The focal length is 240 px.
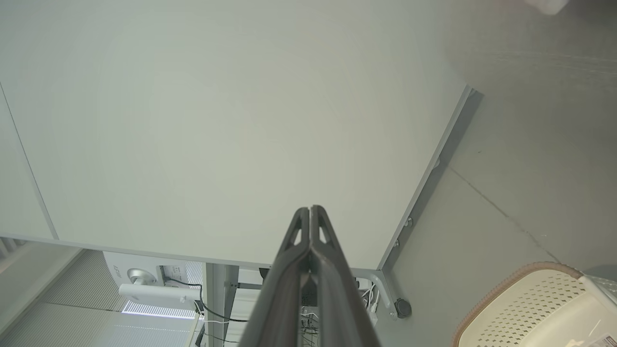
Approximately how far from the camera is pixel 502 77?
0.245 metres

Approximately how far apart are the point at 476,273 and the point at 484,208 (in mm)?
166

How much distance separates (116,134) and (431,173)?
3.203ft

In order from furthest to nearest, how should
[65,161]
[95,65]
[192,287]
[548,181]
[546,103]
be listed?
[192,287] → [65,161] → [95,65] → [548,181] → [546,103]

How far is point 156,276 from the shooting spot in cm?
117.9

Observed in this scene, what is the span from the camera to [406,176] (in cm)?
74.9

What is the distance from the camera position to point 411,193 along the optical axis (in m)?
0.783

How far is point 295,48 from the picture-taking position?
1.822 ft

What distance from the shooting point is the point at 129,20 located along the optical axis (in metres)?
0.493

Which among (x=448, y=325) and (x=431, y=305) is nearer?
(x=448, y=325)

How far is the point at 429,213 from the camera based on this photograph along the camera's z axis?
2.662 ft

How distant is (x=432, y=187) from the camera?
2.696ft

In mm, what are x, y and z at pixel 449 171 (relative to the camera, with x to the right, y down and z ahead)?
(448, -71, 753)

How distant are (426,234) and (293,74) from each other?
0.664m

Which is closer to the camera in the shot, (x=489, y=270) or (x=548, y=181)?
(x=548, y=181)

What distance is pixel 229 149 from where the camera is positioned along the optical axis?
665mm

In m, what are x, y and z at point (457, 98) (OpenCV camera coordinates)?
(0.405, -0.261, 0.638)

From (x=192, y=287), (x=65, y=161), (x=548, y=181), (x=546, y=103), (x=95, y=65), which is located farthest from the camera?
(x=192, y=287)

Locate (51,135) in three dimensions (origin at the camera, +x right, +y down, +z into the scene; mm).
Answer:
(-686, -155, 595)

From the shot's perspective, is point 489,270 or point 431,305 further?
point 431,305

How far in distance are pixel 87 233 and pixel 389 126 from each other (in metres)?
1.039

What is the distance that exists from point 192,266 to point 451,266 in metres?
1.155

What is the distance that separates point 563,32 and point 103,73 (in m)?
0.793
